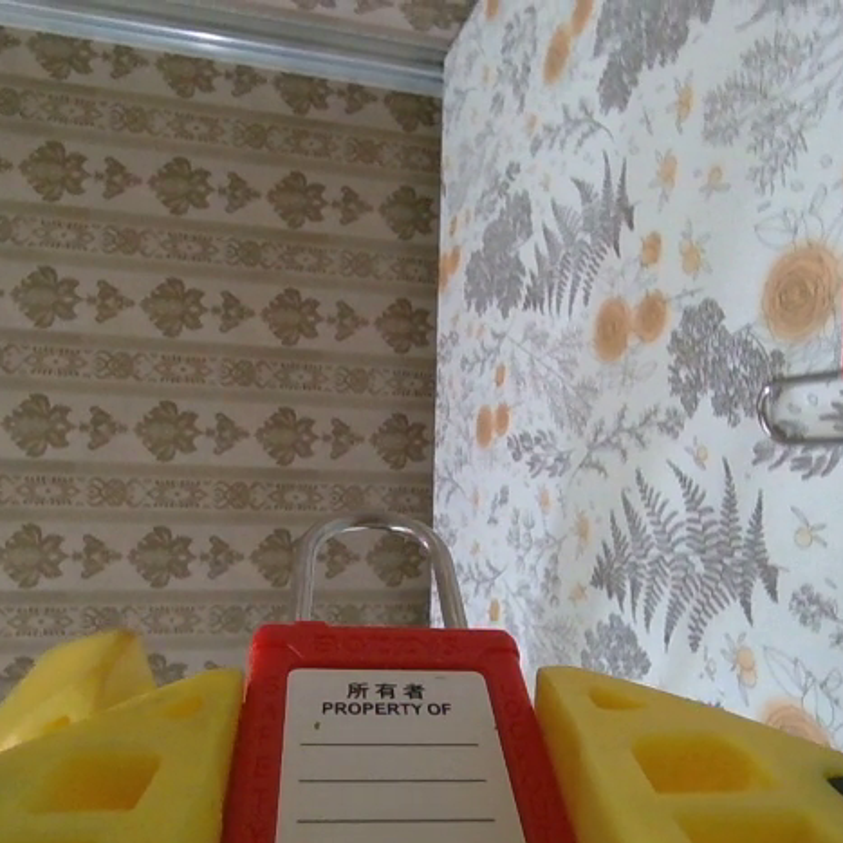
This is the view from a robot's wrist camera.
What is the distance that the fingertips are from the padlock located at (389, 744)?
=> 13 millimeters.
